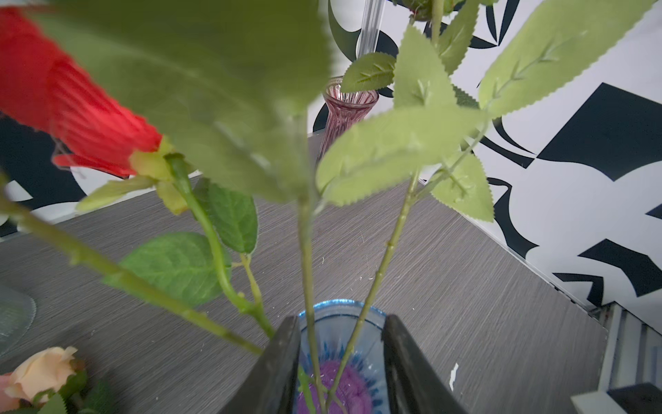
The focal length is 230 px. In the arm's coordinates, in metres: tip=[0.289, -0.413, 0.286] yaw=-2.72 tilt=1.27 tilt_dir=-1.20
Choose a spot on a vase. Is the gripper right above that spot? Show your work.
Vase: at (350, 107)
Spot straight below the gripper: below the picture
Gap right in the picture ≈ 0.030 m
Gap up in the picture ≈ 0.322 m
Picture right, in the arm's axes = (cos(yaw), sin(yaw)) = (cos(-2.72), sin(-2.72)) = (-0.912, -0.409)
Picture up, in the arm's axes = (-sin(yaw), cos(yaw)) = (0.409, -0.912)
Move = gap right * picture right + gap up * picture up = 0.030 * (-0.912, -0.409) + 0.322 * (0.409, -0.912) = (0.104, -0.306) m
New position = tip + move = (0.289, -0.413) + (0.104, -0.306) = (0.393, -0.719) m
Length of the move = sqrt(0.104^2 + (-0.306)^2) = 0.323 m
Lined up (within 0.02 m)? 0.323 >= 0.02, so no
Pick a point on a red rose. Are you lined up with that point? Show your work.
Red rose: at (81, 104)
Spot straight below the gripper: below the picture
Gap right in the picture ≈ -0.097 m
Gap up in the picture ≈ 0.047 m
Picture right, in the arm's axes = (cos(yaw), sin(yaw)) = (cos(-2.72), sin(-2.72)) = (-0.912, -0.409)
Picture up, in the arm's axes = (-sin(yaw), cos(yaw)) = (0.409, -0.912)
Move = gap right * picture right + gap up * picture up = -0.097 * (-0.912, -0.409) + 0.047 * (0.409, -0.912) = (0.108, -0.003) m
New position = tip + move = (0.289, -0.413) + (0.108, -0.003) = (0.397, -0.416) m
Length of the move = sqrt(0.108^2 + (-0.003)^2) = 0.108 m
Lined up (within 0.02 m)? 0.108 >= 0.02, so no
